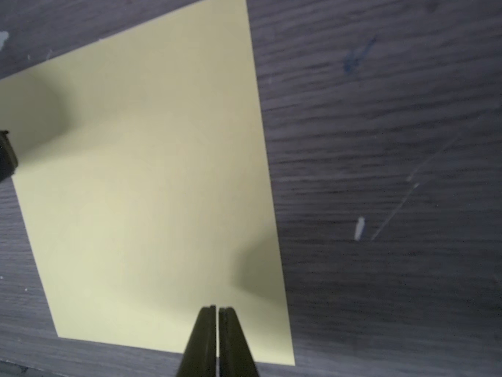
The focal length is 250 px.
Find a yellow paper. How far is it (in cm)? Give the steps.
Location: (133, 119)
Endpoints: (114, 35), (157, 349)
Apparent span = √((157 - 114)² + (349 - 35)²) = 317 px
Physical span ≈ 14.4 cm
Depth = focal length · physical span / apparent span = 250 · 14.4 / 317 = 11.4 cm
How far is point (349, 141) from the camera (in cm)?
8.5
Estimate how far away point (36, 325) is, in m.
0.161
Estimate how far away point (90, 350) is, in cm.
14.9
